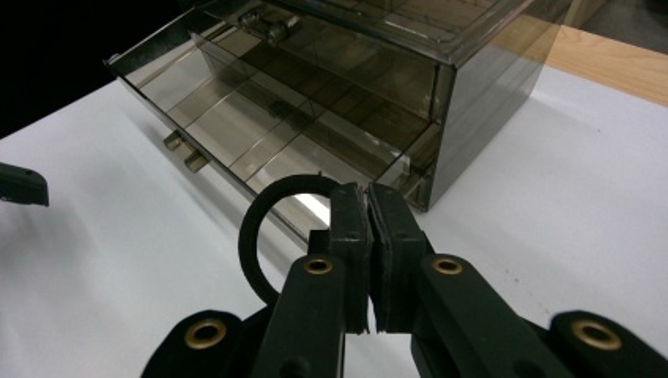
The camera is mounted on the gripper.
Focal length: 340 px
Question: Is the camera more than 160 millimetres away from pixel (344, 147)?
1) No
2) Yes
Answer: 2

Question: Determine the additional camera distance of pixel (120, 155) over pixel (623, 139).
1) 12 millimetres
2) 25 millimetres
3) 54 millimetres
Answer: 3

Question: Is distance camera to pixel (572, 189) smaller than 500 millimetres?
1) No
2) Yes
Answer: 2

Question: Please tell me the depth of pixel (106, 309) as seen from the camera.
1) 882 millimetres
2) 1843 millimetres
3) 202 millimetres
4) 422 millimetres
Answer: 3

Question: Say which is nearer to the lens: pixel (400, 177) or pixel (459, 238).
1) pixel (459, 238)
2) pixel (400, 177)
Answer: 2

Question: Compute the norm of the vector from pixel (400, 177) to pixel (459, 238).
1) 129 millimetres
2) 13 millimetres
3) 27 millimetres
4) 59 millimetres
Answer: 4

